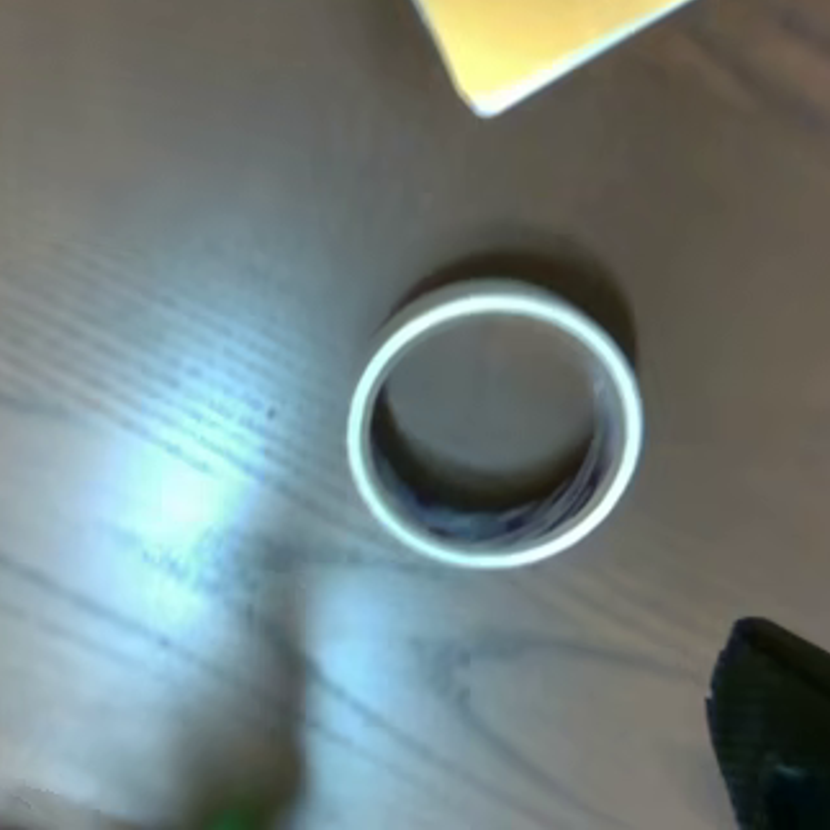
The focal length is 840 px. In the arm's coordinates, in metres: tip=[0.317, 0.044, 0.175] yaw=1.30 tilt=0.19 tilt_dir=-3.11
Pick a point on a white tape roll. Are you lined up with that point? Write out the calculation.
White tape roll: pixel (520, 535)
Spot straight below the gripper: (342, 317)
Offset right in the picture: about 0.060 m
Offset up in the picture: about -0.068 m
Picture right, in the arm's axes = (cos(yaw), sin(yaw)) = (cos(1.30), sin(1.30)) = (0.267, 0.964)
Picture up, in the arm's axes = (-sin(yaw), cos(yaw)) = (-0.964, 0.267)
Move = offset right * picture right + offset up * picture up = 0.060 * (0.267, 0.964) + (-0.068) * (-0.964, 0.267) = (0.082, 0.040) m
New position = tip + move = (0.317, 0.044) + (0.082, 0.040) = (0.399, 0.084) m
Distance to move = sqrt(0.082^2 + 0.040^2) = 0.091 m
Lined up (within 0.02 m)? 0.091 >= 0.02, so no
